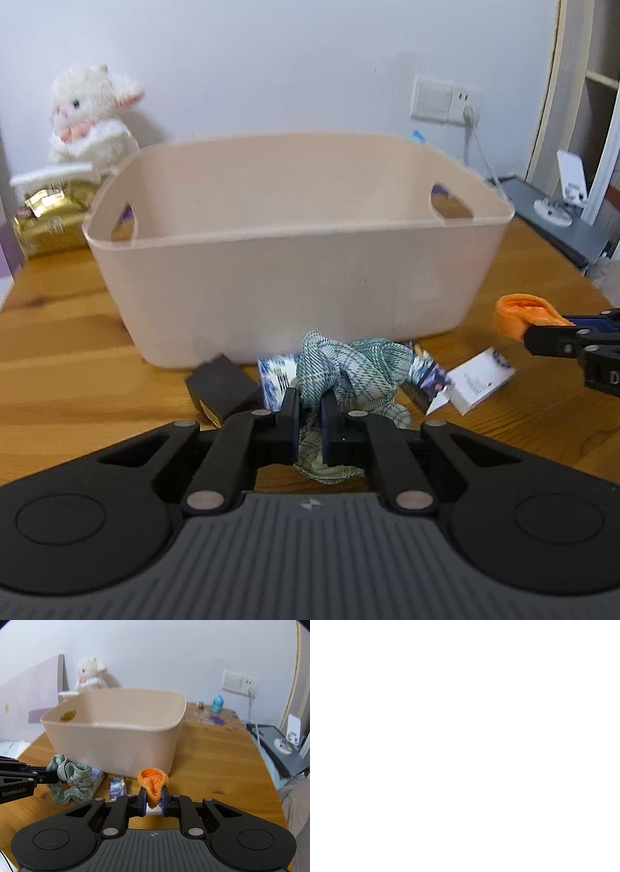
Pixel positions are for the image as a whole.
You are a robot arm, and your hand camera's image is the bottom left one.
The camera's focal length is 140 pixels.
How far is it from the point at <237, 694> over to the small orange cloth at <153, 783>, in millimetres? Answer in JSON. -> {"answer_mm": 615}
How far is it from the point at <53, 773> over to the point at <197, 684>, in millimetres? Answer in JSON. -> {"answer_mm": 599}
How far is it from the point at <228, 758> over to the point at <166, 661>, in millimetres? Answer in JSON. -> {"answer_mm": 457}
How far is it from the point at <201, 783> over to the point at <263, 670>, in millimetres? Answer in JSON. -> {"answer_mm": 603}
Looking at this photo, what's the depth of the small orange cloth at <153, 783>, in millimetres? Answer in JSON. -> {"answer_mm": 140}
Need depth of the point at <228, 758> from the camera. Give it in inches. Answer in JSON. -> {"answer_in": 13}
